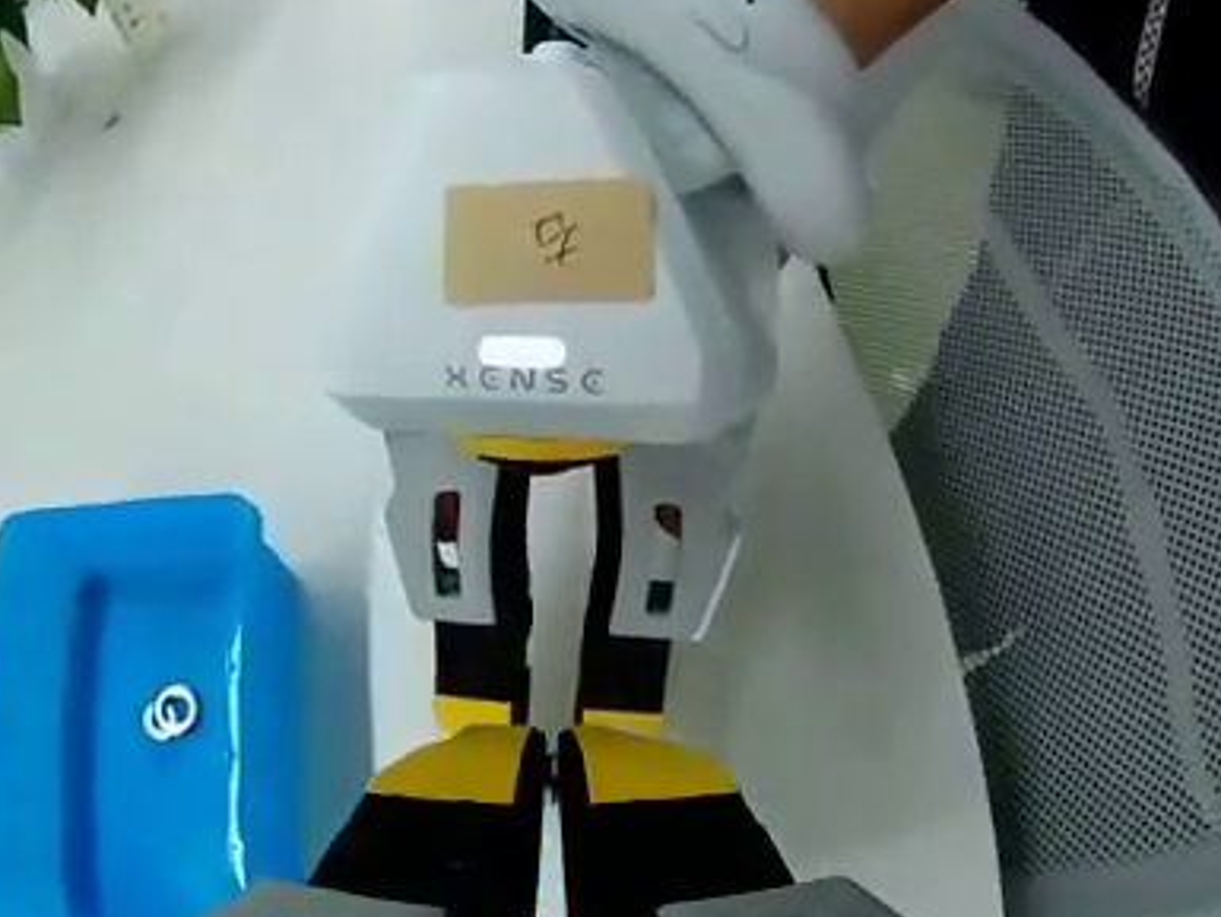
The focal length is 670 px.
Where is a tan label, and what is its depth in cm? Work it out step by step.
Pixel: (556, 239)
Edges: (444, 245), (653, 239)
Apparent size = sqrt((653 - 444)**2 + (245 - 239)**2) = 209 px
Actual size ~ 2.6 cm
Distance = focal length * actual size / apparent size = 670 * 2.6 / 209 = 8.3 cm
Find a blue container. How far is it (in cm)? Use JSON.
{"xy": [134, 715], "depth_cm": 20.5}
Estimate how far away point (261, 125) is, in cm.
40.8
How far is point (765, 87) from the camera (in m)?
0.070
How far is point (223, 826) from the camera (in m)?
0.185
